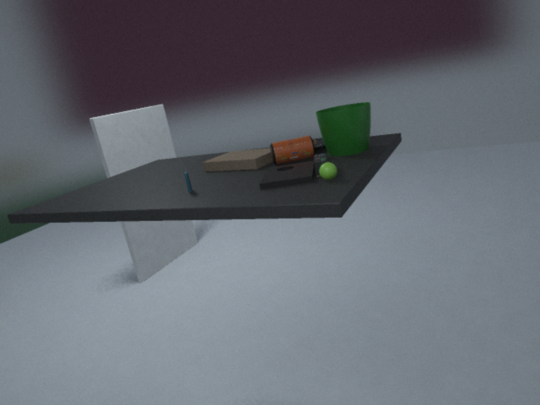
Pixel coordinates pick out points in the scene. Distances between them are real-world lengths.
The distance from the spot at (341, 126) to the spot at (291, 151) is 16 centimeters.
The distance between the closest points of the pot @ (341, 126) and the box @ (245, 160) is 15 centimeters.
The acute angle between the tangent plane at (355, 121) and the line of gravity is 7°.
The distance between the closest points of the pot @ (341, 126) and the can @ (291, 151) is 3 centimeters.
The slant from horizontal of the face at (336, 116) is 86°.
